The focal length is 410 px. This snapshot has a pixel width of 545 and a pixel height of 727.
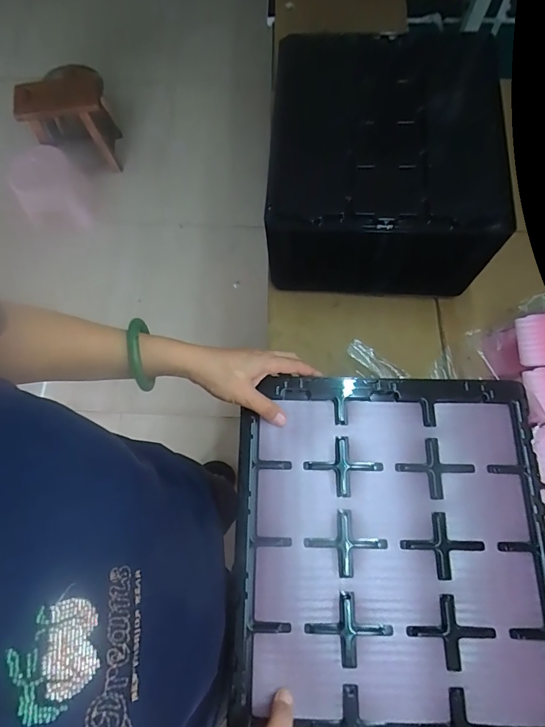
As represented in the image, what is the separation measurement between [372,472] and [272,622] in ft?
0.614

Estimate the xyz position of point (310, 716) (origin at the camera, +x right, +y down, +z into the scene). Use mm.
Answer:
(36, 342, 397)

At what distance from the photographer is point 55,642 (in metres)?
0.204

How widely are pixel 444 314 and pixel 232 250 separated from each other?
3.323 feet

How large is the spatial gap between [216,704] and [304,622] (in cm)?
11.0

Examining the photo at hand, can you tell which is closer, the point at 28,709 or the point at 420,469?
the point at 28,709

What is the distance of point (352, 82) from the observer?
0.619m

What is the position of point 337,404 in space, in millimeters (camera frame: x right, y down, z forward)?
(76, 48, 480)

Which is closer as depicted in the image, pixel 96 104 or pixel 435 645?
pixel 435 645

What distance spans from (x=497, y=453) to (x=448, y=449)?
0.054 meters

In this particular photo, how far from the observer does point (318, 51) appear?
0.630m

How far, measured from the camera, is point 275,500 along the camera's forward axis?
0.457 meters

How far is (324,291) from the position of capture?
715mm

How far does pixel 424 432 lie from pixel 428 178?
0.352 metres

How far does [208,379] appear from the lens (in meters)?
0.438

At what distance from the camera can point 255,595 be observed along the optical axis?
0.426 m

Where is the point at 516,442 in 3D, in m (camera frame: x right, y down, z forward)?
(0.276, 0.089, 0.463)

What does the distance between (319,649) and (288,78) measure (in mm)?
764

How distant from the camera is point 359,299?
0.720 meters

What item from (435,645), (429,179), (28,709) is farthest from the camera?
(429,179)

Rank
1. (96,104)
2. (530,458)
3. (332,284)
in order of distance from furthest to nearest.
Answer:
1. (96,104)
2. (332,284)
3. (530,458)

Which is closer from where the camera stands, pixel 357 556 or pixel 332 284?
pixel 357 556

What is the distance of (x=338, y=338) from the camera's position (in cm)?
71.3
